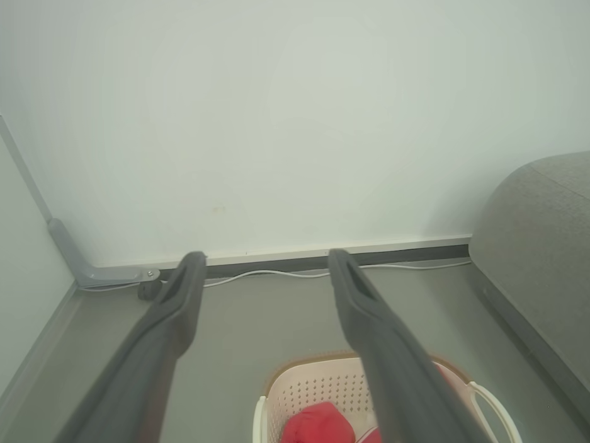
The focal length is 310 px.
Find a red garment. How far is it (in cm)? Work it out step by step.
Pixel: (316, 428)
Edge pixels: (285, 425), (350, 425)
Apparent size = 350 - 285 = 65 px
Actual size ≈ 10.2 cm
Distance from the camera = focal length × actual size / apparent size = 310 × 10.2 / 65 = 48.6 cm
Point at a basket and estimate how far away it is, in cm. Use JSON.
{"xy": [310, 387], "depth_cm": 49.4}
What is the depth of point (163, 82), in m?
0.59
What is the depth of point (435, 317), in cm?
70.8
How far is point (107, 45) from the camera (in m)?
0.54
